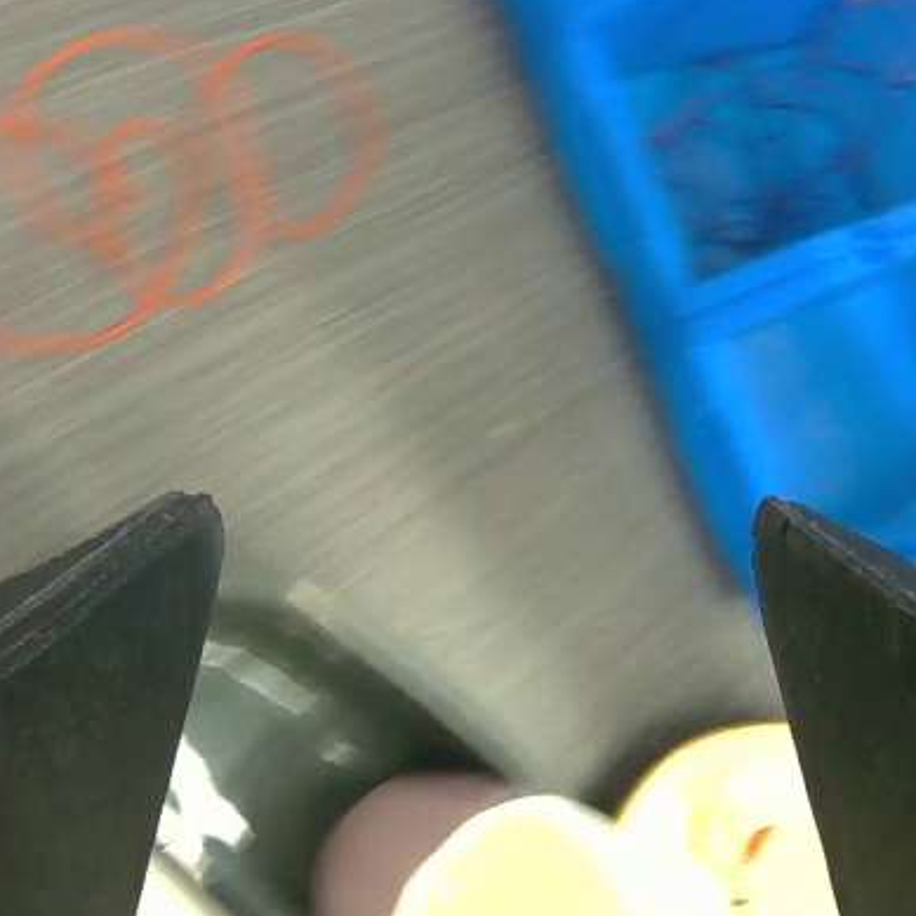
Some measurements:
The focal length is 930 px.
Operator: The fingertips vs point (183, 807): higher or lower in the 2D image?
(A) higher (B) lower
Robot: A
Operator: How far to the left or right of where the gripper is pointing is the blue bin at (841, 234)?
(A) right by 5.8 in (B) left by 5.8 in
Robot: A
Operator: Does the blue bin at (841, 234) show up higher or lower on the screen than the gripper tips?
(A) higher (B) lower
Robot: A
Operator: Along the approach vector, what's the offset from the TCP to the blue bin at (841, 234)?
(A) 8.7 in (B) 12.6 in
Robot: A
